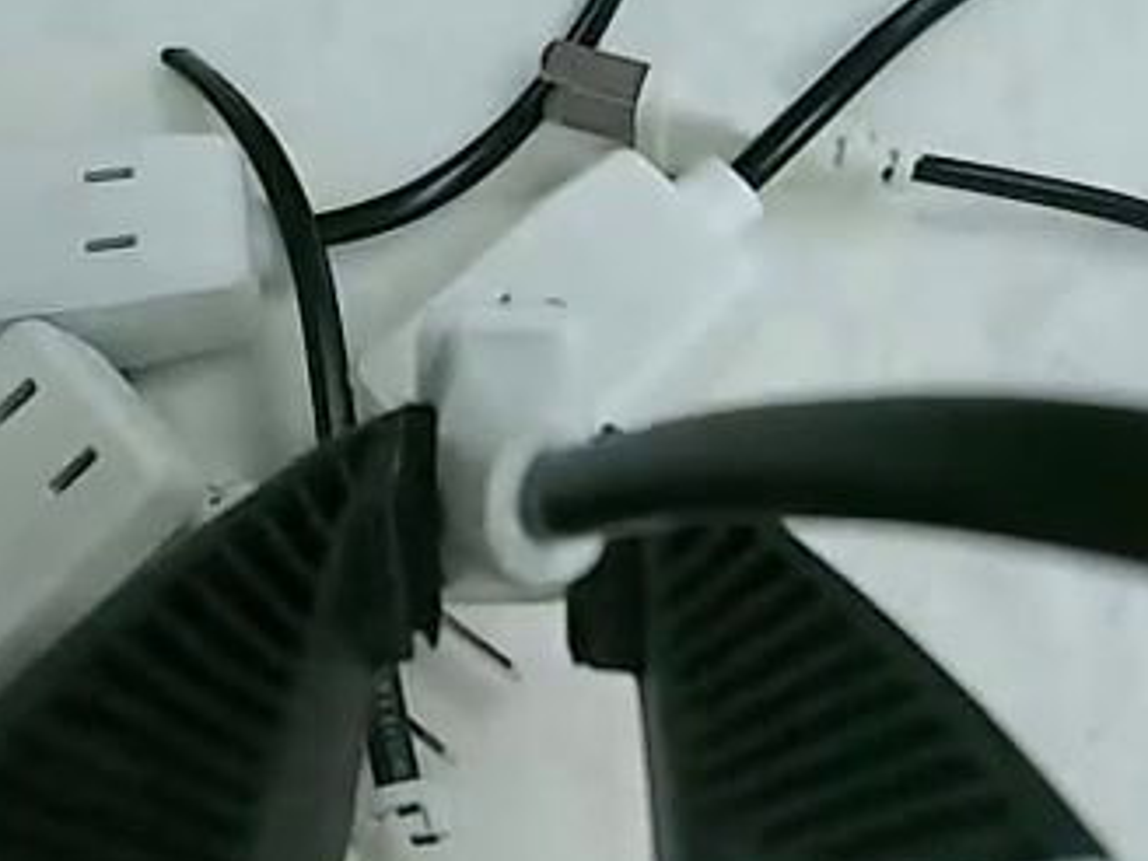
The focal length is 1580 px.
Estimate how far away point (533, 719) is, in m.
0.200
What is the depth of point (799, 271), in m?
0.224
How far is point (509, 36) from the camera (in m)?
0.250
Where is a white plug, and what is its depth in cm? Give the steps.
Pixel: (113, 239)
Endpoints: (65, 149), (75, 331)
Size in the image = sqrt((75 - 65)^2 + (331 - 149)^2) = 182 px
Real size ≈ 2.6 cm
Distance from the camera = focal length * real size / size in the image = 1580 * 2.6 / 182 = 22.6 cm
